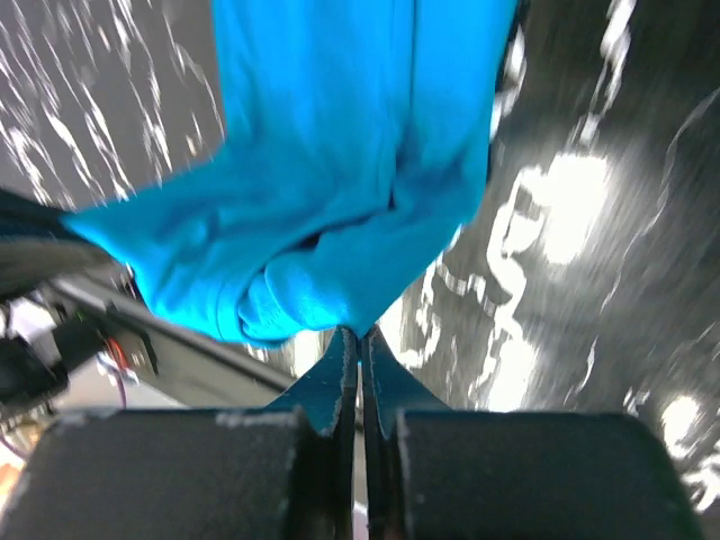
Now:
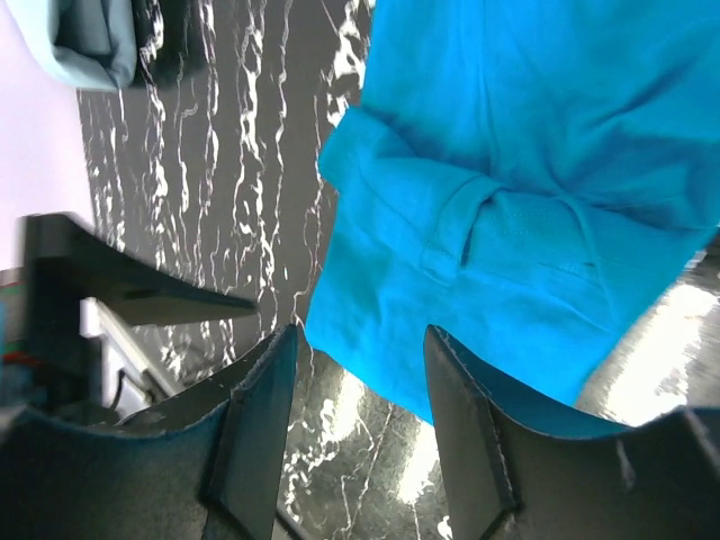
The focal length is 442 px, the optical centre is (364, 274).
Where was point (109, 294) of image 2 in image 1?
moved
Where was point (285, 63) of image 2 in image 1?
out of view
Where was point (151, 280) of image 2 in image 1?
moved
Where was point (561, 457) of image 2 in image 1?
on the gripper
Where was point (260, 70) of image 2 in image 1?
out of view
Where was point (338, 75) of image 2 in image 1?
out of view
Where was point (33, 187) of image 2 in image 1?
out of view
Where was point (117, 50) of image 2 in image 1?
out of view
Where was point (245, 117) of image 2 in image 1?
out of view
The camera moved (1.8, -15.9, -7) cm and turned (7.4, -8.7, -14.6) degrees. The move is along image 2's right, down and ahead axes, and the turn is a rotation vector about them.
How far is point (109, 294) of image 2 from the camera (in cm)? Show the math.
Match in image 1: it moved, so can't triangulate
Depth ≈ 21.7 cm
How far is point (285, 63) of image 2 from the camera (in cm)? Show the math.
Match in image 1: out of view, so can't triangulate
Depth ≈ 30.3 cm
